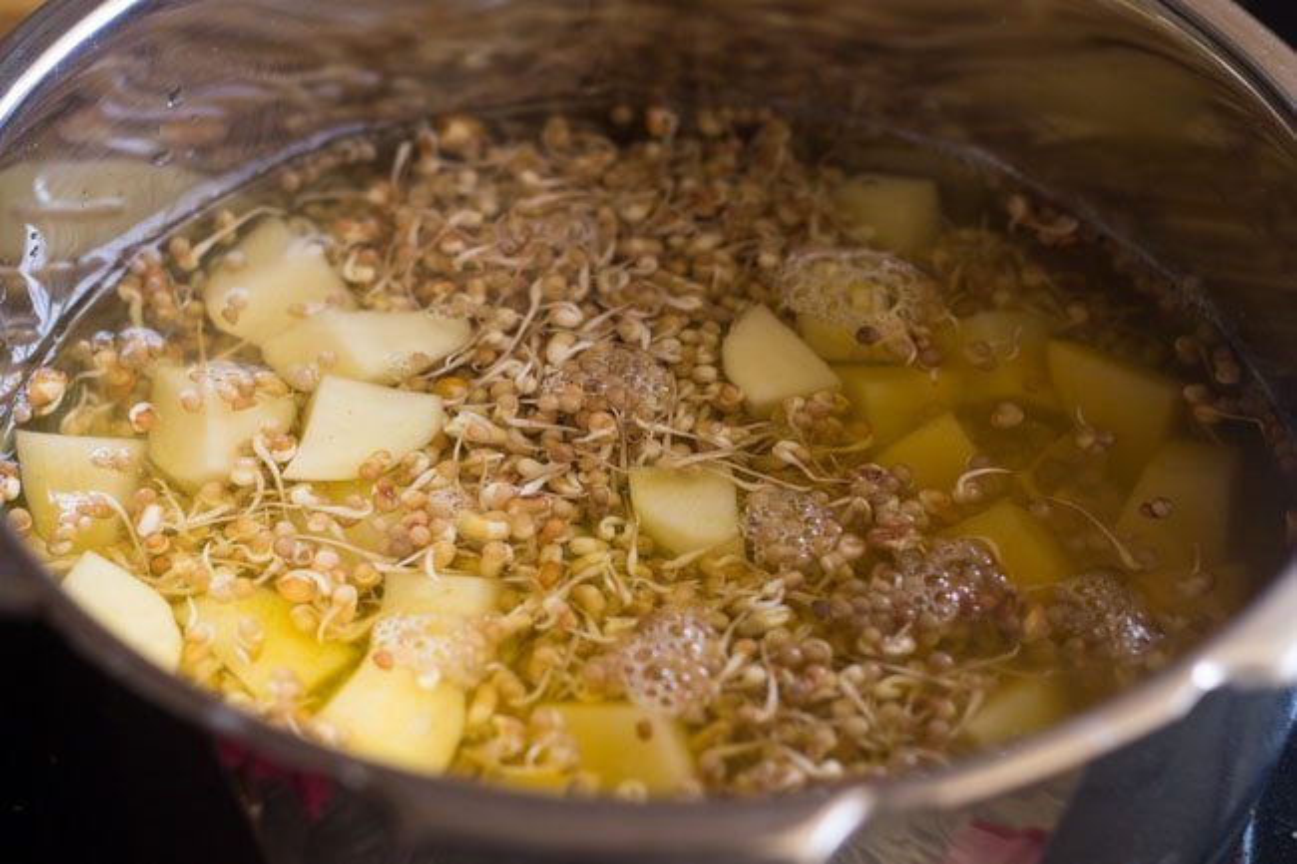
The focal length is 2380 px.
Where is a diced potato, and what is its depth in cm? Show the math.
Position in the image: (366, 344)
Edge pixels: (262, 350), (471, 336)
Span in pixels = √((471 - 262)² + (350 - 336)²) = 209 px
Real span ≈ 3.5 cm
Depth = focal length · real span / span in pixels = 2380 · 3.5 / 209 = 39.9 cm
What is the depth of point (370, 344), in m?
0.396
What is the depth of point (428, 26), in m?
0.425
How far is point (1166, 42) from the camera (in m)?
0.388
